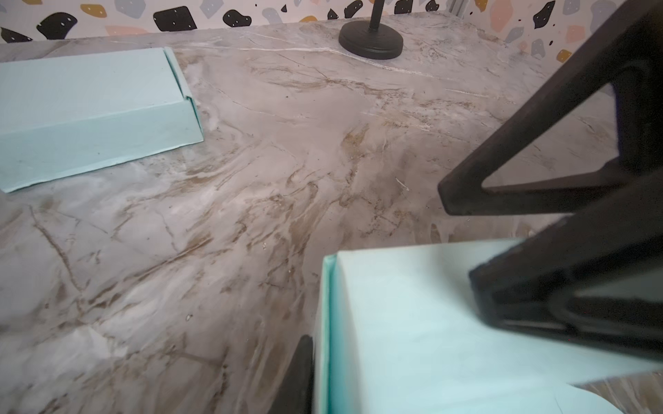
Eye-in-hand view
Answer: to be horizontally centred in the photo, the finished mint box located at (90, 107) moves right.
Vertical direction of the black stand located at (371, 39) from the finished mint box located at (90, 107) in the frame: up
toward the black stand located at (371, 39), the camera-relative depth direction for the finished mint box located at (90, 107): farther
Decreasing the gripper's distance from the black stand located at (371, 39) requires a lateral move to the right.
